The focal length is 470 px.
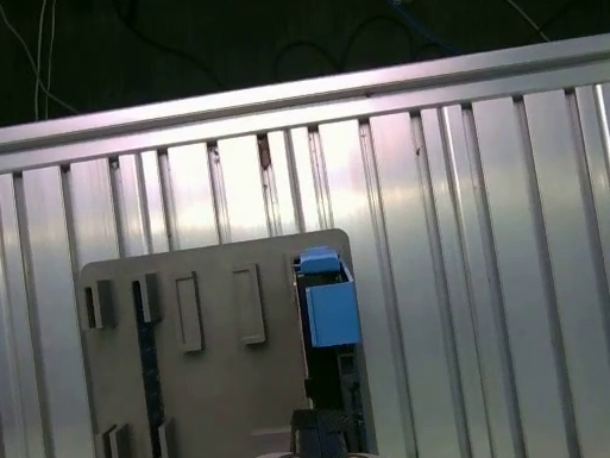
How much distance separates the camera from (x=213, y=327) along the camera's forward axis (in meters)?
0.35

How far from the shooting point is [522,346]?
35.7 cm

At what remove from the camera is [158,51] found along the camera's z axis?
1.23 metres

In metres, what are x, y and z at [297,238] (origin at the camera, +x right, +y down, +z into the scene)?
(-0.006, 0.007, 0.357)

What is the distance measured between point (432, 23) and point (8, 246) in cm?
116.3

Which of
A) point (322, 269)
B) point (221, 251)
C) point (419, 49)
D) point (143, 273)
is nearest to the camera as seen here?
point (322, 269)

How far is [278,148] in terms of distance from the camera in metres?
0.37

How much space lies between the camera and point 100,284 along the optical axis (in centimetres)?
33.7

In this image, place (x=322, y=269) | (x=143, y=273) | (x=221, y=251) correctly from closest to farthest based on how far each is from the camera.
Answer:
(x=322, y=269) < (x=143, y=273) < (x=221, y=251)

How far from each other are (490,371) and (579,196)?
150 millimetres

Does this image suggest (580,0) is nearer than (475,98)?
No

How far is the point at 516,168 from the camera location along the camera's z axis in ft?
1.21

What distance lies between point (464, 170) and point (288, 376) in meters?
0.21

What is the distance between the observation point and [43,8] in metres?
1.25

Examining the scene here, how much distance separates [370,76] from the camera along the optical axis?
1.225ft

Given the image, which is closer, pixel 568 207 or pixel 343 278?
pixel 343 278

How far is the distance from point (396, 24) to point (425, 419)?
1.11 m

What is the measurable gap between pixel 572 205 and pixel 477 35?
3.329 feet

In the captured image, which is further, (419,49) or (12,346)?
(419,49)

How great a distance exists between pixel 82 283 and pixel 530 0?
1.32 meters

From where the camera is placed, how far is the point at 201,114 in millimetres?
375

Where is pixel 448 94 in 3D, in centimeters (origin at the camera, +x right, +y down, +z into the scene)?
(11.1, -10.4, 37.2)

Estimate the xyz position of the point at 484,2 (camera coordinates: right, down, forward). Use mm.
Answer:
(458, -576, 1236)
